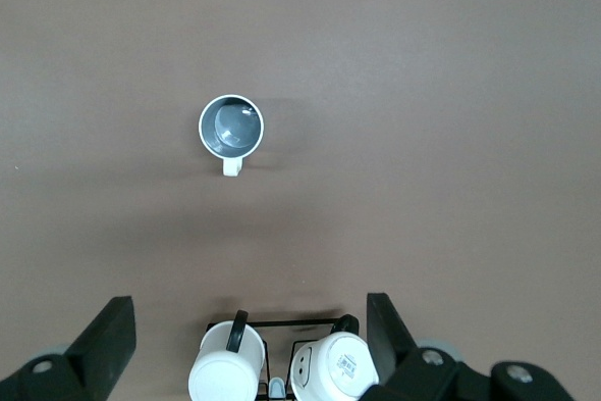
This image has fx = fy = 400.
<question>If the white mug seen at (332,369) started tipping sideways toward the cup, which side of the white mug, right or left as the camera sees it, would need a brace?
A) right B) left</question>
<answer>B</answer>
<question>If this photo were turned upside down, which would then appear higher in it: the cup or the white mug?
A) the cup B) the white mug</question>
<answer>B</answer>
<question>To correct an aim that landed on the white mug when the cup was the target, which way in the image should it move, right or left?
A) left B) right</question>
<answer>A</answer>
